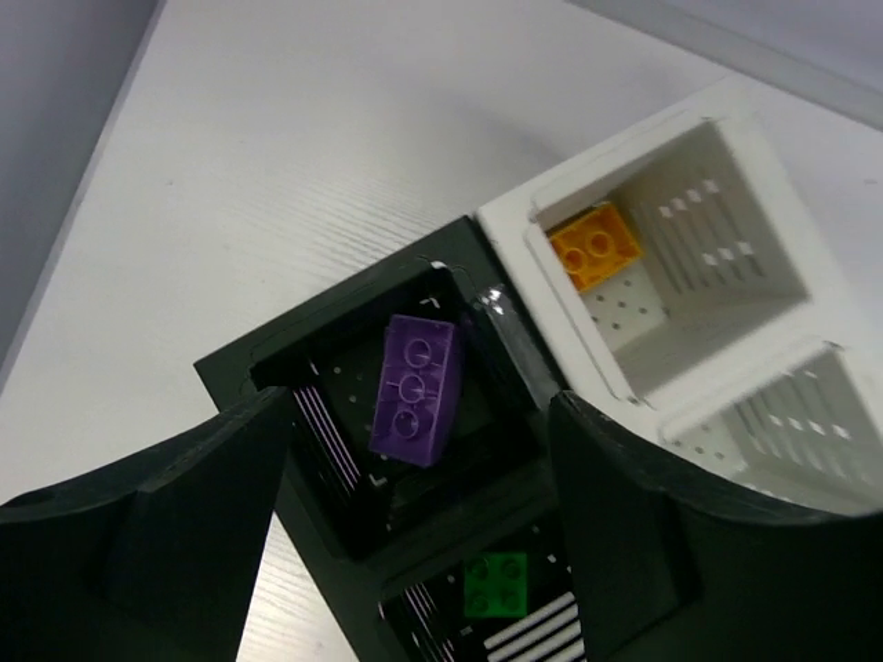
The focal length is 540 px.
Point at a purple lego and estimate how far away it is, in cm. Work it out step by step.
Location: (417, 386)
Edge pixels: (408, 463), (428, 319)
Span in the image = √((428 − 408)² + (463 − 319)²) = 145 px
True span ≈ 6.7 cm
Distance = focal length × true span / span in the image = 540 × 6.7 / 145 = 25.0 cm
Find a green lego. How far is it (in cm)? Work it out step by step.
Location: (497, 584)
Edge pixels: (495, 553), (495, 617)
Span in the image = 617 − 553 = 64 px
True span ≈ 3.0 cm
Distance = focal length × true span / span in the image = 540 × 3.0 / 64 = 25.3 cm
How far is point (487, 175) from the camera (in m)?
0.314
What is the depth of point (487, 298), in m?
0.184
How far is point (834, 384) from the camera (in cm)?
19.6
